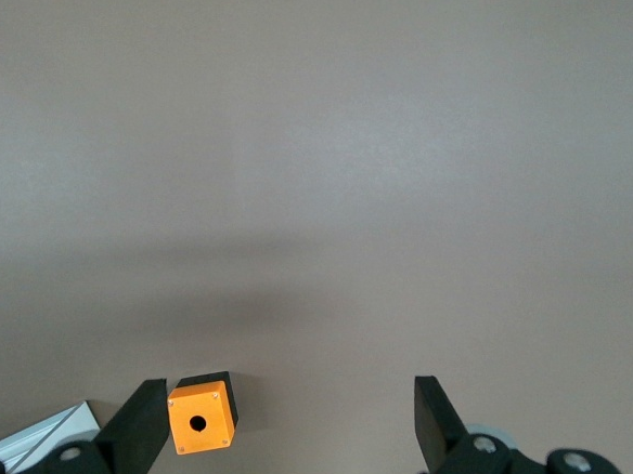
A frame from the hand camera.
> So which is further, the spot at (x=519, y=431) or the spot at (x=420, y=412)?
The spot at (x=519, y=431) lies farther out.
> the depth at the spot at (x=260, y=333)?
Around 60.3cm.
> Estimate the distance from the camera to the spot at (x=216, y=271).
59.2cm from the camera.
> What distance separates the spot at (x=114, y=206) from the camera?
Around 58.1cm.
> Along the viewing direction, how far away is the spot at (x=142, y=372)?
Roughly 61.0cm.
> How far off is the spot at (x=447, y=260) from whoever took this picture?
Around 58.9cm.
